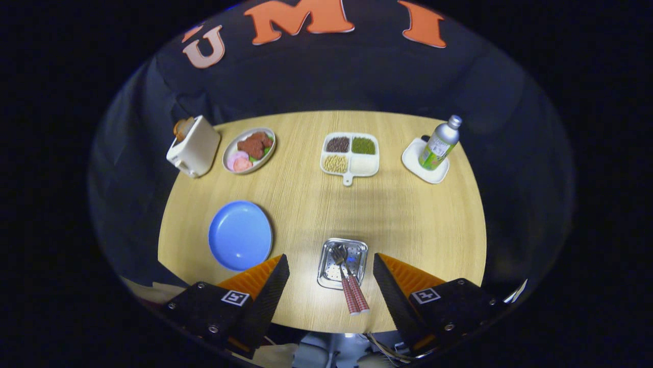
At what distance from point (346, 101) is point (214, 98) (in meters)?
0.720

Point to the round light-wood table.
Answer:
(408, 220)

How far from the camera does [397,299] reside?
74mm

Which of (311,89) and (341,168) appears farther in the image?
(311,89)

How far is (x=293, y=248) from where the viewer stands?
1.144ft

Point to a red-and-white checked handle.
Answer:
(347, 294)

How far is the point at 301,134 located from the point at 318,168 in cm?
16.9

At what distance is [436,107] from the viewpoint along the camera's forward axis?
1.710 ft

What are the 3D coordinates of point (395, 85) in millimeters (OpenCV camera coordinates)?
(240, -451, 473)

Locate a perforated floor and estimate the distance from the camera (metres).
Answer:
(356,251), 0.309 metres

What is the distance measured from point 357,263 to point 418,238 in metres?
0.151

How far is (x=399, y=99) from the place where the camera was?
0.532 metres

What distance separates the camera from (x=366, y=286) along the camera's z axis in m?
0.293

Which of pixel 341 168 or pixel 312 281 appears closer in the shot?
pixel 312 281

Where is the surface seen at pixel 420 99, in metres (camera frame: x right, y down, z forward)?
(0.358, -0.419, 0.507)

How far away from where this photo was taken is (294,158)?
0.466m

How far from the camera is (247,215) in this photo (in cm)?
38.7

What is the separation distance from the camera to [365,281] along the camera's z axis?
298 millimetres

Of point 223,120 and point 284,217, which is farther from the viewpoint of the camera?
point 223,120

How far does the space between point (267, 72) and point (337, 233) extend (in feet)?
2.349

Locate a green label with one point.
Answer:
(438, 144)

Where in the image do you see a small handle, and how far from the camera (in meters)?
[348,181], 0.398 meters
